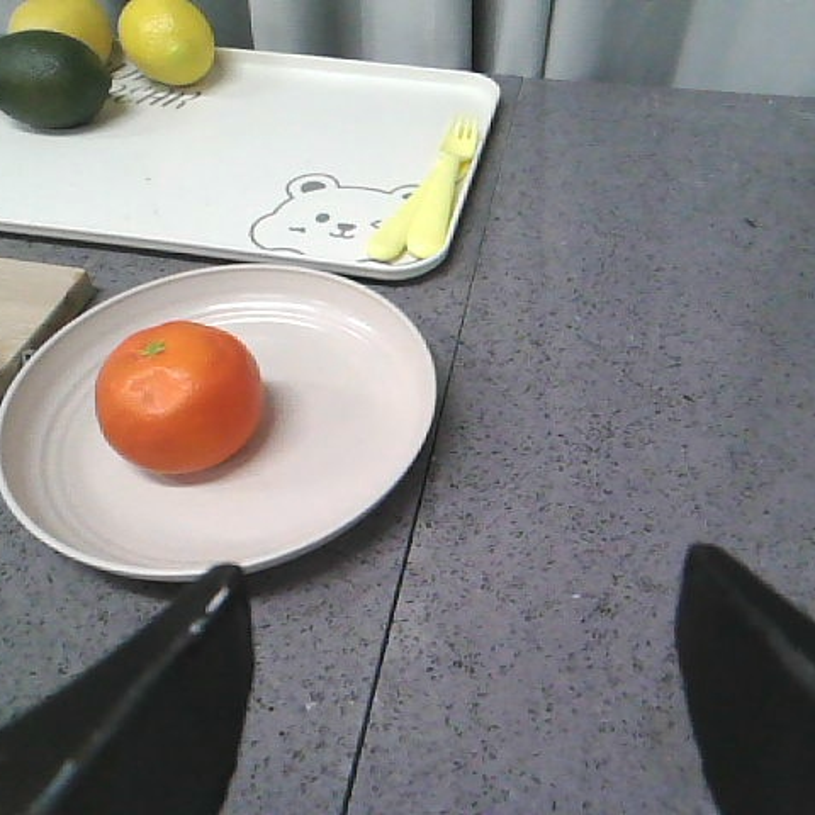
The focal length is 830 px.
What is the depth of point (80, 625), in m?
0.33
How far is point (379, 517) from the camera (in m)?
0.37
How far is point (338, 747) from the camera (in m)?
0.30
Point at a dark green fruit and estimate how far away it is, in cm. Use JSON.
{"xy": [43, 77], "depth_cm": 57.1}
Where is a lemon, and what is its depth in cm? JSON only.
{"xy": [167, 34], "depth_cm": 61.9}
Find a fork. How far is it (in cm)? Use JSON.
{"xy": [427, 233], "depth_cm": 51.0}
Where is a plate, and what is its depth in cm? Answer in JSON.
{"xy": [345, 360], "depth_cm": 44.0}
